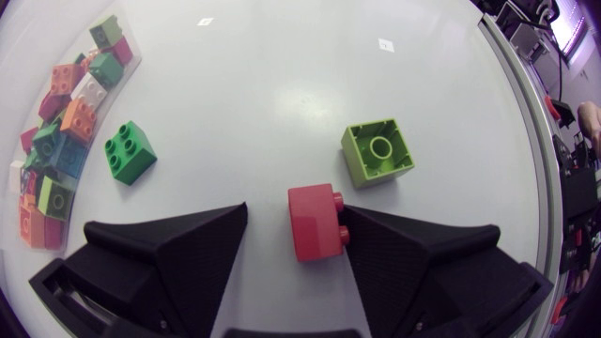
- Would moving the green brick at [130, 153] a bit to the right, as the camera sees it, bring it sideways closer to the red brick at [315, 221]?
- yes
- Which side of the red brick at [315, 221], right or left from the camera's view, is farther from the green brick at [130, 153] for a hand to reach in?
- right
